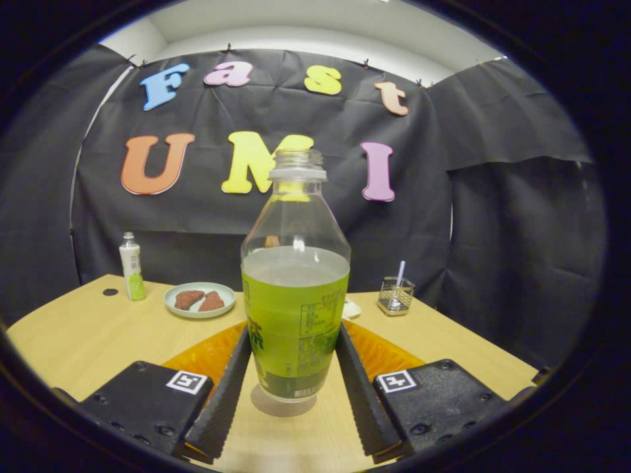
Prompt: Could you figure out which of the straw at x=394, y=298 and the pale plate at x=199, y=309 is farther away?
Response: straw

Prompt: Which has more distance from the camera: the point at x=397, y=205 or the small bottle at x=132, y=267?
Response: point at x=397, y=205

Prompt: What's the camera depth reading for the point at x=346, y=356? (in millimetres) Number only.
Response: 99

Prompt: How far is the point at x=442, y=372 from where the picture was taken? (in millimetres) Number only.
Response: 60

